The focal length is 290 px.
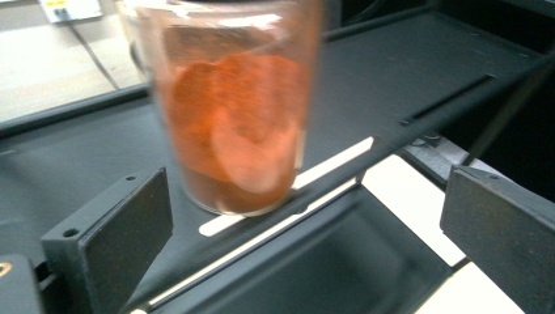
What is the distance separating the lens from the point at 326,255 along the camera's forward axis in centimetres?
41.0

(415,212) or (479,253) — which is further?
(415,212)

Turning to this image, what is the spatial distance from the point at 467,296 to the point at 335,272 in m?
0.183

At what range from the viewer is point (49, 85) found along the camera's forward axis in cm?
144.3

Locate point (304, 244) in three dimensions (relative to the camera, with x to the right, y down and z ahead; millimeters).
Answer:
(39, 128, 420)

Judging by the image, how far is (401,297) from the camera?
0.373m

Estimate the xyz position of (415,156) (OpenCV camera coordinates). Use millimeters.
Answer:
(271, -2, 557)

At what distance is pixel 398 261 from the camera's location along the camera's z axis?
0.410 m

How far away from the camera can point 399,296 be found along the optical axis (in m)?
0.375

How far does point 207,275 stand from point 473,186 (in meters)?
0.372

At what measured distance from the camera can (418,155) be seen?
22.07 inches

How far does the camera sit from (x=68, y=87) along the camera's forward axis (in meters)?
1.448

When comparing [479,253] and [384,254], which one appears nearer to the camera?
[479,253]

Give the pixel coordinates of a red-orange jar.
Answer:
(236, 111)

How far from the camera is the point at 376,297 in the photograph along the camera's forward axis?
373mm

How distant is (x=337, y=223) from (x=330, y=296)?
0.366 feet

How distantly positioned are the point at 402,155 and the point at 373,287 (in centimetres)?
28.4

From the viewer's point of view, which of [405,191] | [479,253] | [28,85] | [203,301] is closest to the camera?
[479,253]
